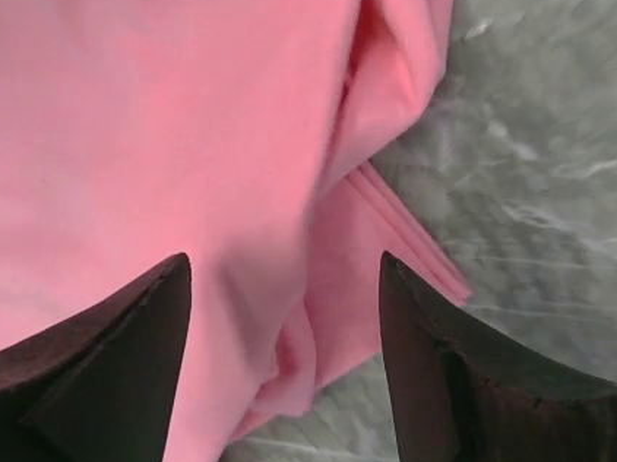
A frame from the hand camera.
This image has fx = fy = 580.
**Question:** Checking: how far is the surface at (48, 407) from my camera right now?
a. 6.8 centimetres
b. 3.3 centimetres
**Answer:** a. 6.8 centimetres

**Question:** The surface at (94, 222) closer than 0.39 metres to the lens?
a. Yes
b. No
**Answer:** a. Yes

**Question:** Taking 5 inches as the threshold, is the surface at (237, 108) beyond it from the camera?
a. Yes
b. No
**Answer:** a. Yes

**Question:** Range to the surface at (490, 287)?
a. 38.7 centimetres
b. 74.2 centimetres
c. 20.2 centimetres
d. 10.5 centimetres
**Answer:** c. 20.2 centimetres

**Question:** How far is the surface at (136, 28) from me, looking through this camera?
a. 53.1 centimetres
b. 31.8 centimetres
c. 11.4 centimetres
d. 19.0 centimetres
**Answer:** d. 19.0 centimetres

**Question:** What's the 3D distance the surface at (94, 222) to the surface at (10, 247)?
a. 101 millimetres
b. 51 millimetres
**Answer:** b. 51 millimetres

